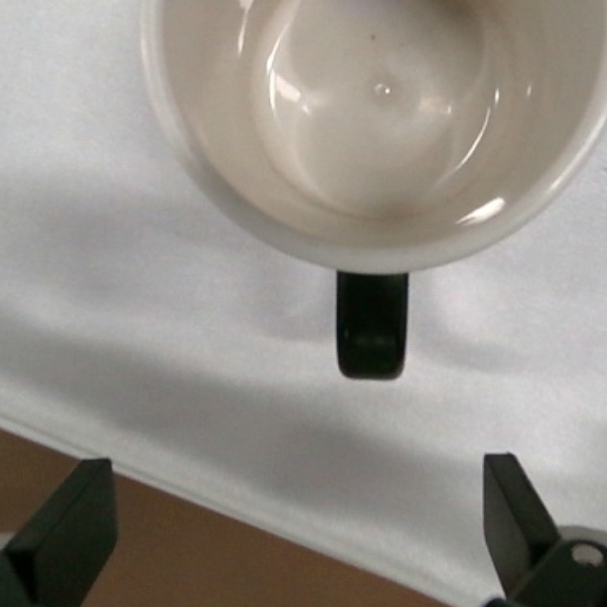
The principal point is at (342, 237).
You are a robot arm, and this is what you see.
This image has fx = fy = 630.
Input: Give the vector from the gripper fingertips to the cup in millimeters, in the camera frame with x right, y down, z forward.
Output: (25, -127, 37)
